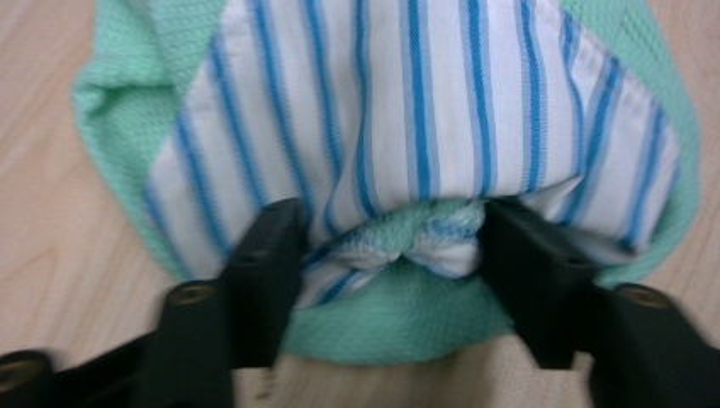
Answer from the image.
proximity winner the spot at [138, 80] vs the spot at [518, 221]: The spot at [518, 221]
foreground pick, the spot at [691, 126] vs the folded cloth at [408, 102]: The folded cloth at [408, 102]
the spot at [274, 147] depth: 95 millimeters
